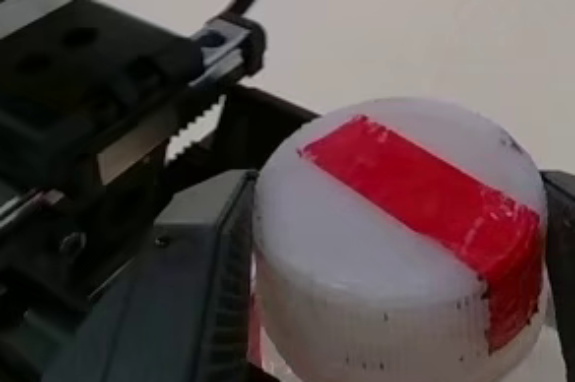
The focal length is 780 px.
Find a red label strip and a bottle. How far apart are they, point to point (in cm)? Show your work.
Red label strip: pixel (481, 225), depth ≈ 9.1 cm
Bottle: pixel (402, 298), depth ≈ 8.6 cm
Difference across the image ≈ 1.2 cm
Depth difference = 9.1 - 8.6 = 0.5 cm
Distance = √(difference across the image² + depth difference²) = √(1.2² + 0.5²) = 1.3 cm
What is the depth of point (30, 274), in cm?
12.4
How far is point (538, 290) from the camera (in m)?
0.094
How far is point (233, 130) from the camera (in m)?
0.169
